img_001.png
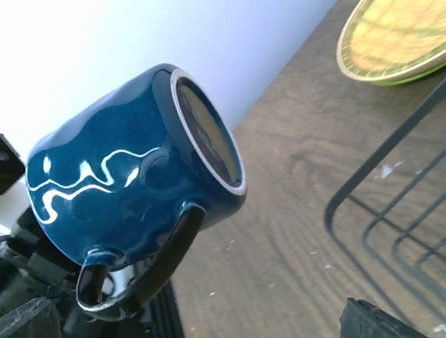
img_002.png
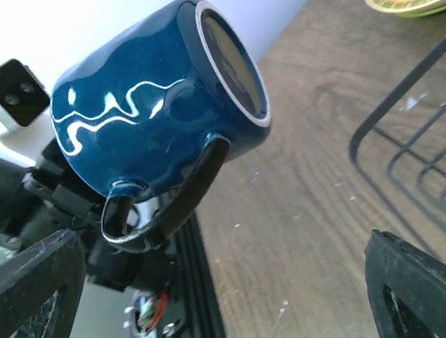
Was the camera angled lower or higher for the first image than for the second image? Higher.
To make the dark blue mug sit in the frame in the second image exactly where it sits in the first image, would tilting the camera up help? Yes.
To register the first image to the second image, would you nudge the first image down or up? Up.
